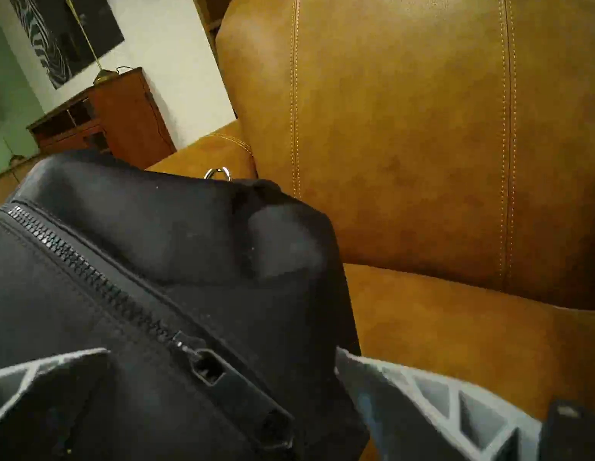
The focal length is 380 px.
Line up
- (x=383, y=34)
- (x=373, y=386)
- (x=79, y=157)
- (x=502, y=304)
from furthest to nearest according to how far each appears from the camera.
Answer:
(x=383, y=34)
(x=502, y=304)
(x=79, y=157)
(x=373, y=386)

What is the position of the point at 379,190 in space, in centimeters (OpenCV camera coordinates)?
(10.6, -5.1, 49.8)

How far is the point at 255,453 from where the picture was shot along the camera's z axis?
4.25 inches

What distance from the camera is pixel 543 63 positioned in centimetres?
37.0

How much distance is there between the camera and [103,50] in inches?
100.27

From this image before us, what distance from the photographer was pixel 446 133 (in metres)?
0.436

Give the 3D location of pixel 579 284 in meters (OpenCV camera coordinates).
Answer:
(0.304, 0.053, 0.395)

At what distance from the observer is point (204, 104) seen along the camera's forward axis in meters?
2.294

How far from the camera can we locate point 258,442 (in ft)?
0.357

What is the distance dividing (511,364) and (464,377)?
4.4 cm

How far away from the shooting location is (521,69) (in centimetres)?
38.2

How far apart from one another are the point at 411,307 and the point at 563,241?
173 millimetres

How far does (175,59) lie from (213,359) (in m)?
2.482

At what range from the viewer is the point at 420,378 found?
0.089 m

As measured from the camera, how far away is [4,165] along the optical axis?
3404 mm

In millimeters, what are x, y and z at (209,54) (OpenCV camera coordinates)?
(-472, -1003, 2047)

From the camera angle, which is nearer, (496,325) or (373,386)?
(373,386)

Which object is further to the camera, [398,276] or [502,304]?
[398,276]

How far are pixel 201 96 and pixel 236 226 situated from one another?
2330mm

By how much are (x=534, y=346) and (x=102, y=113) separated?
2.581 meters

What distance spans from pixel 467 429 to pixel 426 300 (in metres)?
0.349

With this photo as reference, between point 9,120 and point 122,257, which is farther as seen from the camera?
point 9,120

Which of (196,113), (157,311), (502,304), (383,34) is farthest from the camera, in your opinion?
(196,113)
